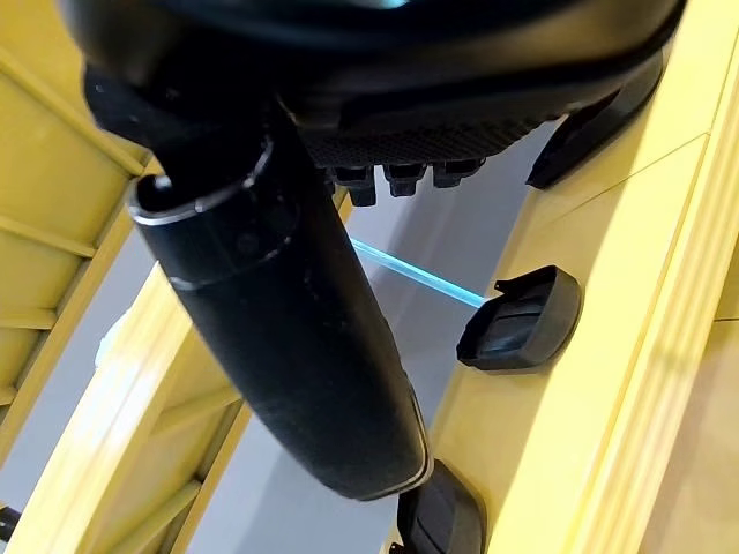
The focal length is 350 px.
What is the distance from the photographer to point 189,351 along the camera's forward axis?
298mm

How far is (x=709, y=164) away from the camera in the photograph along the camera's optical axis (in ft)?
1.020

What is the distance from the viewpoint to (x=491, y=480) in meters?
0.412

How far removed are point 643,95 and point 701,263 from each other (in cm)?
26.7

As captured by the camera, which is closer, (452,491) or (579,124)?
(452,491)

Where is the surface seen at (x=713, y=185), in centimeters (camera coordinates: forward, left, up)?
(30.9, -30.6, 8.8)

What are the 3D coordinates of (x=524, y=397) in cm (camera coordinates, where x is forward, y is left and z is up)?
(42.1, -18.8, -13.6)

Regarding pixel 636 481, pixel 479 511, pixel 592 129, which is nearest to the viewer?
pixel 636 481

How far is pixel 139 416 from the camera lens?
0.277m

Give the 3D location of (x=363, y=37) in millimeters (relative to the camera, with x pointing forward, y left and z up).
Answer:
(44, 1, 31)

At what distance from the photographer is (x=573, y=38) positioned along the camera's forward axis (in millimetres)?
46

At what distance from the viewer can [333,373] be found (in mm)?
67

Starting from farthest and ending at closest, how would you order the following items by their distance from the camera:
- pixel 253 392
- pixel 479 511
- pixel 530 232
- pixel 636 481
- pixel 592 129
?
pixel 530 232
pixel 592 129
pixel 479 511
pixel 636 481
pixel 253 392

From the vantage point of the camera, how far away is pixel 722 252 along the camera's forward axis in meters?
0.302

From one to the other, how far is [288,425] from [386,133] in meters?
0.060

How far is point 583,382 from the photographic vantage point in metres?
0.334

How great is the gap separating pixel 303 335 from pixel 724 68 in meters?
0.493

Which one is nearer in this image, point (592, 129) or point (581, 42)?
point (581, 42)

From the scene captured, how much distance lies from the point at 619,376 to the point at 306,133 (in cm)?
34.0

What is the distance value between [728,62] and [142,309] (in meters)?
0.585

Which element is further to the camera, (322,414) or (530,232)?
(530,232)

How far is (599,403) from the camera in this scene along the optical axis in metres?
0.304

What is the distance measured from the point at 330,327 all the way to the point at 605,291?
0.389 m
